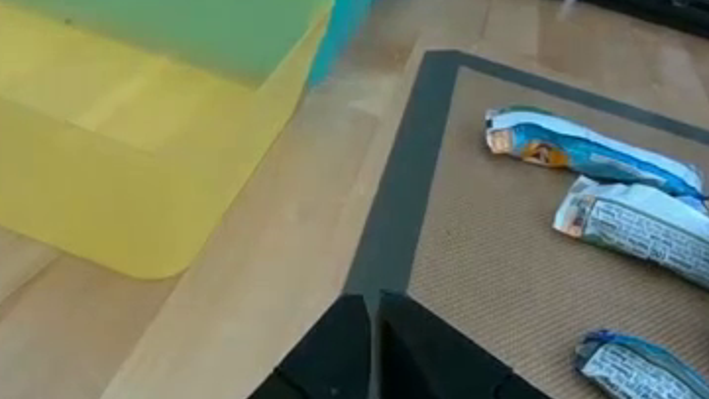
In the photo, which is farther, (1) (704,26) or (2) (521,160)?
(1) (704,26)

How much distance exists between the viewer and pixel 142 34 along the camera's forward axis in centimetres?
36.8

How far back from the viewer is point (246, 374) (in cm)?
21.3

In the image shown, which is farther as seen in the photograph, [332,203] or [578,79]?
[578,79]

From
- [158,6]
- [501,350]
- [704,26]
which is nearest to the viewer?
[501,350]

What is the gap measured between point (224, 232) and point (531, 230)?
0.154 m

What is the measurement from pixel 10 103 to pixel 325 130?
0.186m

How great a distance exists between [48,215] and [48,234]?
1.2cm

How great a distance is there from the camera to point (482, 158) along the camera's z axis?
0.371 meters

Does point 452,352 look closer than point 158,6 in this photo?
Yes

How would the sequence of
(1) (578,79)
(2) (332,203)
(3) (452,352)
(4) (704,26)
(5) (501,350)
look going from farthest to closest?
(4) (704,26) > (1) (578,79) > (2) (332,203) > (5) (501,350) > (3) (452,352)

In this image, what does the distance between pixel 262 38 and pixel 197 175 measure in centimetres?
17.0

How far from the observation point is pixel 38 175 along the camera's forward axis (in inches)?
8.21

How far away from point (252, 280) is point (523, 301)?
0.387 ft

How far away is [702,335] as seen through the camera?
0.973 feet

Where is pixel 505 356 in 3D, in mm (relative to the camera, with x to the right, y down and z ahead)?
(58, 61, 253)

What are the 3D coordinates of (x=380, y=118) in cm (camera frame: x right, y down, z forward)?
(1.4, -4.7, 37.7)

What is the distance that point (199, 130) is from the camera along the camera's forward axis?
1.053 ft

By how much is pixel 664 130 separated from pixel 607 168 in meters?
0.142

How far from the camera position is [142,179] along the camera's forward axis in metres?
0.200

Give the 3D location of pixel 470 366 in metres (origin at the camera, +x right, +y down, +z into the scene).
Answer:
(0.014, 0.020, 0.078)

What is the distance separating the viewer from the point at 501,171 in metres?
0.364

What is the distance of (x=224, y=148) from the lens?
223 millimetres
